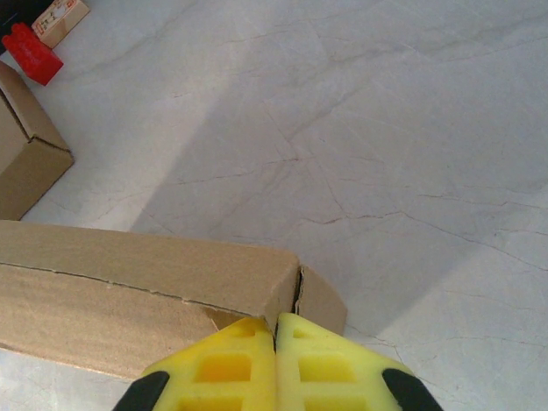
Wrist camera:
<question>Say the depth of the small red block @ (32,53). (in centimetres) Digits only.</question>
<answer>34.1</answer>
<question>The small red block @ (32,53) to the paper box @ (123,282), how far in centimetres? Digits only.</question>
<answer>36.5</answer>
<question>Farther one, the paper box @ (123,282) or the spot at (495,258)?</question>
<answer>spot at (495,258)</answer>
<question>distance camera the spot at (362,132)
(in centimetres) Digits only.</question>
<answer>24.8</answer>
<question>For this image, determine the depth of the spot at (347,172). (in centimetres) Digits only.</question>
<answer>24.6</answer>
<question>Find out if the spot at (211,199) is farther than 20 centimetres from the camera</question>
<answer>Yep.</answer>
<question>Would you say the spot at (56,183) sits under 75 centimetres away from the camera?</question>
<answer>Yep.</answer>
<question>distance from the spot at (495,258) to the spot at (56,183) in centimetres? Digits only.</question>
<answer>36.7</answer>
